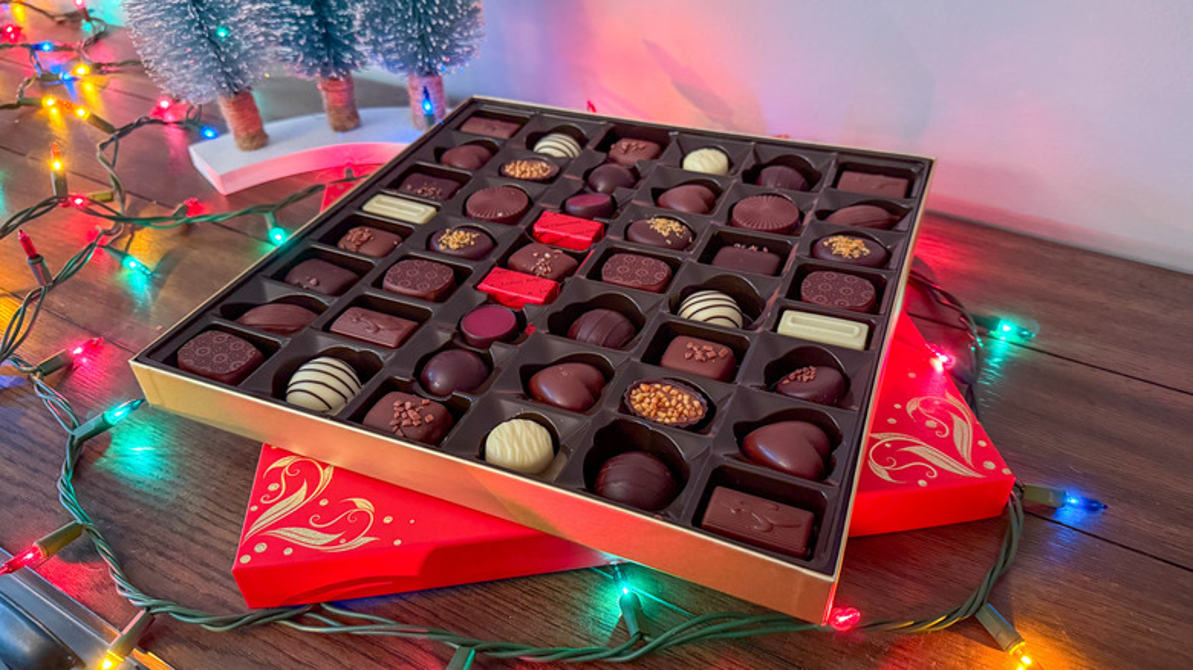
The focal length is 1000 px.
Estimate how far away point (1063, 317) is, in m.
0.498
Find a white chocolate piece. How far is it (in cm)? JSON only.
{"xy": [823, 329], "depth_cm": 42.7}
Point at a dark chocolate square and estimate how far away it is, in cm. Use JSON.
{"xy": [759, 522], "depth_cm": 34.7}
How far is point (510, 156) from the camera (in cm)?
55.6
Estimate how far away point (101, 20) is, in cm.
85.9
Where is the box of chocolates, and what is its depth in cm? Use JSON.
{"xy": [586, 337], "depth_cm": 43.4}
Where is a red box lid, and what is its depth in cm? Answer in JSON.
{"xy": [373, 537], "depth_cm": 37.7}
